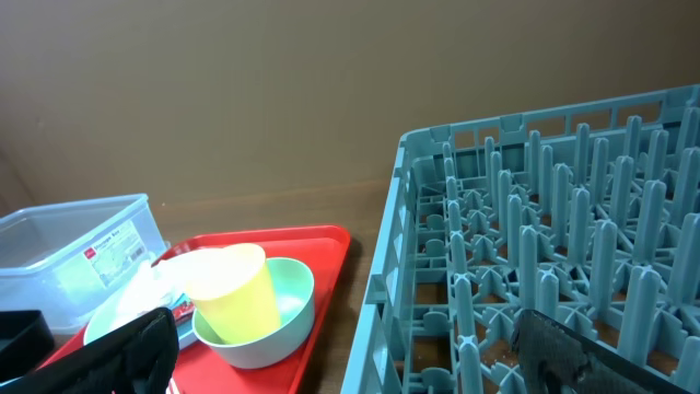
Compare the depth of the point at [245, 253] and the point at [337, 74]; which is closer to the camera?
The point at [245, 253].
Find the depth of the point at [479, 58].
Approx. 51.7 cm.
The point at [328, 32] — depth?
Approx. 54.8 cm.
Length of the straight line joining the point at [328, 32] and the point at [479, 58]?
Approx. 23.1 cm.
